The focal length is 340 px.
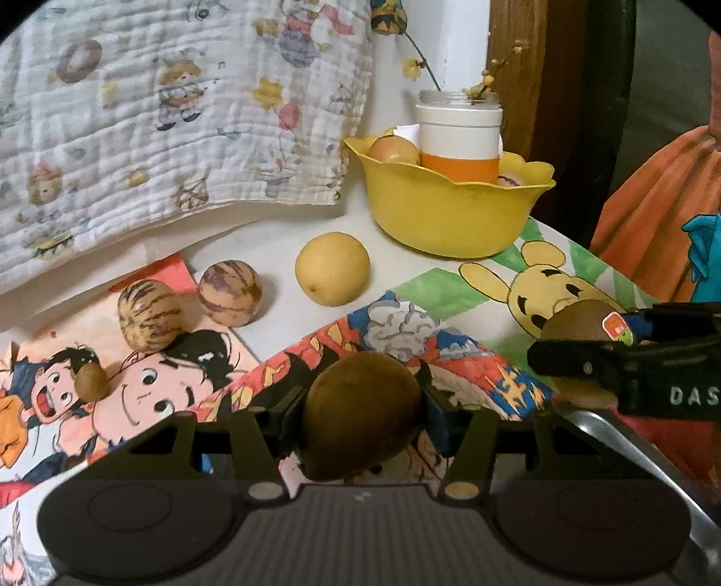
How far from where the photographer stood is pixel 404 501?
0.183 ft

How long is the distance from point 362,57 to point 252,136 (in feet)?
0.452

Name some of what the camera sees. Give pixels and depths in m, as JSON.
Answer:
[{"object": "yellow round fruit", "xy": [332, 267], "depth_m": 0.241}, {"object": "plain brown kiwi", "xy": [360, 414], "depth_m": 0.119}, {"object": "yellow bowl", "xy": [455, 216], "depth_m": 0.268}]

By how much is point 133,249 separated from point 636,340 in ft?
1.202

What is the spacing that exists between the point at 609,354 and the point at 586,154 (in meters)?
0.538

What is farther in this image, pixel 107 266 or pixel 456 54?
pixel 456 54

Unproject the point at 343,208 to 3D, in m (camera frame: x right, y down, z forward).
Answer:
(-0.026, -0.125, 0.386)

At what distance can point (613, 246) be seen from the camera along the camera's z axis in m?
0.487

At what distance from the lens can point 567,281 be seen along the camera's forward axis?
0.309 metres

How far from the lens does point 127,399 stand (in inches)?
7.16

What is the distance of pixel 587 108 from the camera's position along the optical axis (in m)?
0.397

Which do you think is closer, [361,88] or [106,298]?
[106,298]

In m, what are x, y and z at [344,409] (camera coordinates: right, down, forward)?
(-0.007, 0.035, 0.119)

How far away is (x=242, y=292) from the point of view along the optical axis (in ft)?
0.723

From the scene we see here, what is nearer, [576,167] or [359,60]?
[359,60]

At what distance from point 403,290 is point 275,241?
149 millimetres

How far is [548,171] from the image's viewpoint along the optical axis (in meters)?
0.296

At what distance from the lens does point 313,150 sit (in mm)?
288
